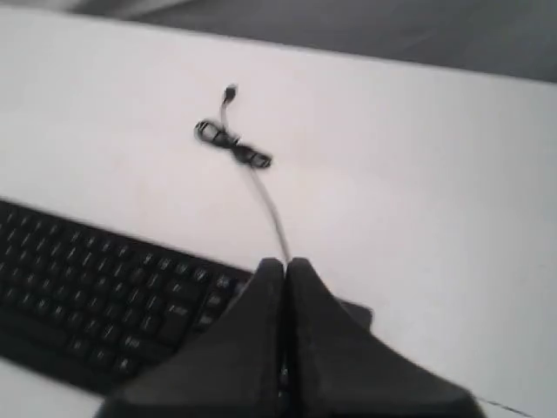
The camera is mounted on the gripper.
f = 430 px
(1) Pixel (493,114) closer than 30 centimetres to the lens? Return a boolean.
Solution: false
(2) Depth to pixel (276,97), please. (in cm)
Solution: 58.5
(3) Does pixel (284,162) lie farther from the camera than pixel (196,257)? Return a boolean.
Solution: true
